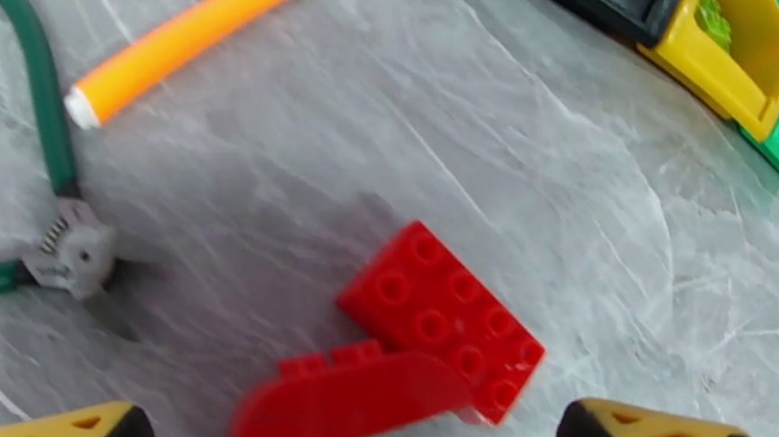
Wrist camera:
> Based on the image, should the gripper go left or right to retreat from the yellow container at (731,70)?
left
> Taking the orange marker at (204,25) as reference, does the yellow container at (731,70) lie to the right or left of it in the picture?
right
> Picture the gripper moving 10 cm forward the way it points: would its fingertips end up past the yellow container at (731,70)?
no
> If the gripper has to get closer to the yellow container at (731,70), which way should it move vertically in the image, down or up?
up
